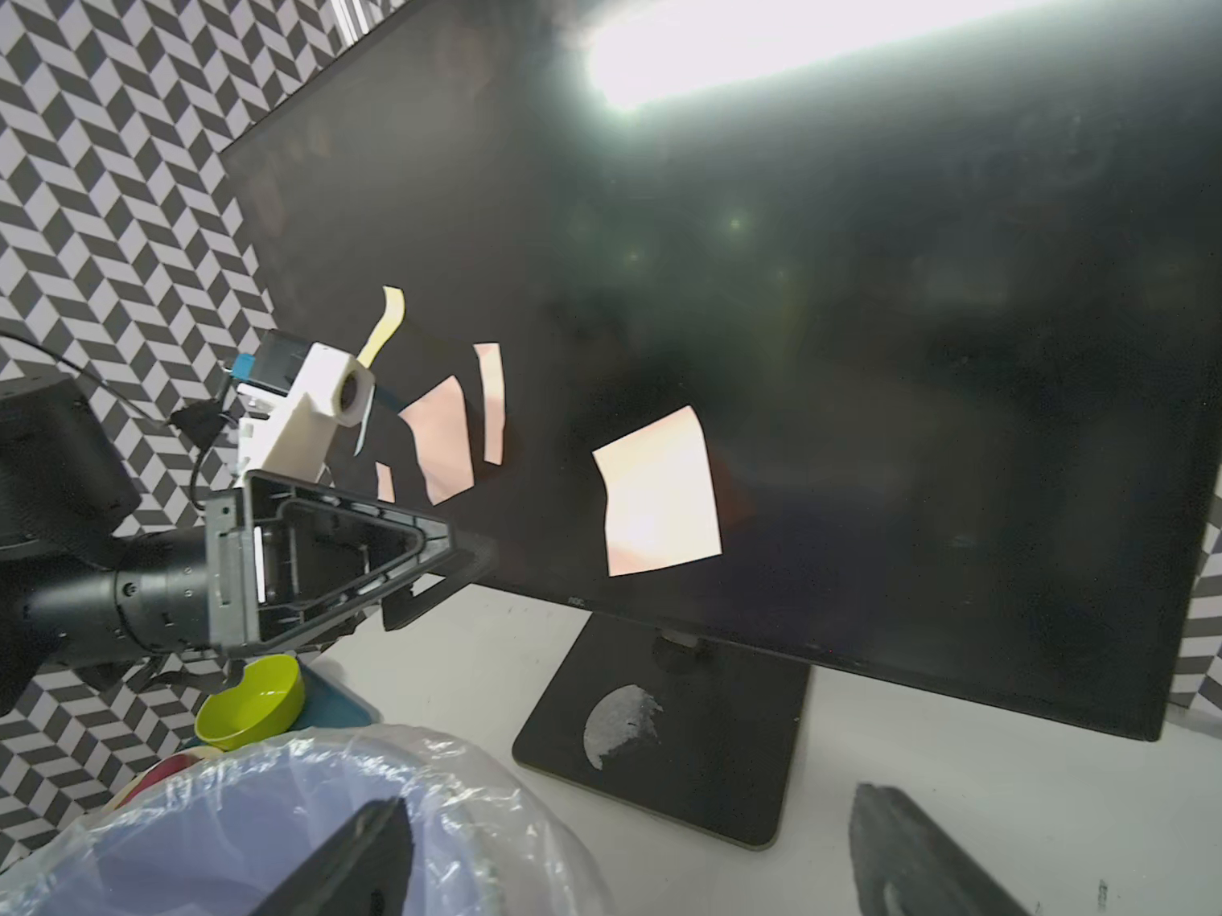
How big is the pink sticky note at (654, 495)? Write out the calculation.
True size: about 8.1 cm
Endpoints: (643, 427), (667, 566)
Size in pixels = sqrt((667 - 643)^2 + (566 - 427)^2) = 141 px
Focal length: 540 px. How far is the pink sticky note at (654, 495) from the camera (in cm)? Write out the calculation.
Distance = focal length * true size / size in pixels = 540 * 8.1 / 141 = 31.0 cm
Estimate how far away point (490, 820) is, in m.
0.205
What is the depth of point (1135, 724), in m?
0.217
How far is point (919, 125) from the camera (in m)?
0.192
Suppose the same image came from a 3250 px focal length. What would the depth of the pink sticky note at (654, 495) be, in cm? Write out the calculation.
Distance = focal length * true size / size in pixels = 3250 * 8.1 / 141 = 186.7 cm
